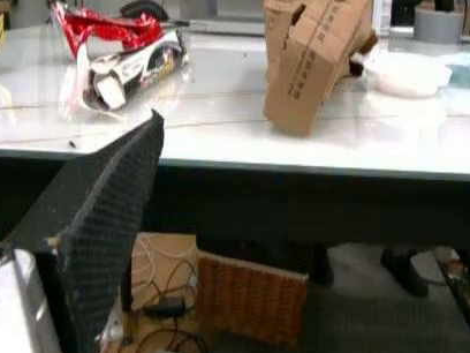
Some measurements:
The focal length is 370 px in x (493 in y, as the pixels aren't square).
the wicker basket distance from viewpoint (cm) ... 102.1
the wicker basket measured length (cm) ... 29.0
